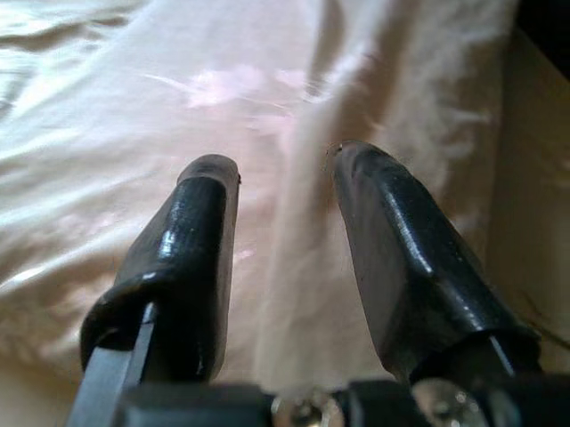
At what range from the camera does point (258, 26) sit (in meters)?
0.256

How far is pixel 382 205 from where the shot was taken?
0.068m

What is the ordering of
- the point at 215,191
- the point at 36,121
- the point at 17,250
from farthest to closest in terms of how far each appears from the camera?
the point at 36,121
the point at 17,250
the point at 215,191

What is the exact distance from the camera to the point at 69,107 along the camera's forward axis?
0.766 feet

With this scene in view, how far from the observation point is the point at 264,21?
0.847ft

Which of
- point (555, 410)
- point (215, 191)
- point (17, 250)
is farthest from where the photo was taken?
point (17, 250)

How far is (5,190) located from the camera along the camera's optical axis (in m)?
0.196

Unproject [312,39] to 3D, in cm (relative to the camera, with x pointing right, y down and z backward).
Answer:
(1.8, -11.2, -23.3)

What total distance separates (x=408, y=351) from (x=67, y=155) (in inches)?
8.41

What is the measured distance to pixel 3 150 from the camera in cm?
21.4

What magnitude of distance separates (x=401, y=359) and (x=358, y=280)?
23mm

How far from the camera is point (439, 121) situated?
0.666 ft

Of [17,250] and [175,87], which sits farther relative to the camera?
[175,87]

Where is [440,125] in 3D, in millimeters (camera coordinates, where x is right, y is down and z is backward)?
(89, -48, -202)

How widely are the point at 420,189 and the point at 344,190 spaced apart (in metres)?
0.025

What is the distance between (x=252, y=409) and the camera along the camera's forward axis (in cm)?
5.0

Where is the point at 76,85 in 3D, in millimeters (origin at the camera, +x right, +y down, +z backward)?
(-146, -88, -249)

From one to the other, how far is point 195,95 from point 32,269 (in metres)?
0.133

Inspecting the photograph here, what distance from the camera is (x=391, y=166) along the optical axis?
76 mm

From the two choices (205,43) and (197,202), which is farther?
(205,43)

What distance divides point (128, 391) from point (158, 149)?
0.166 meters
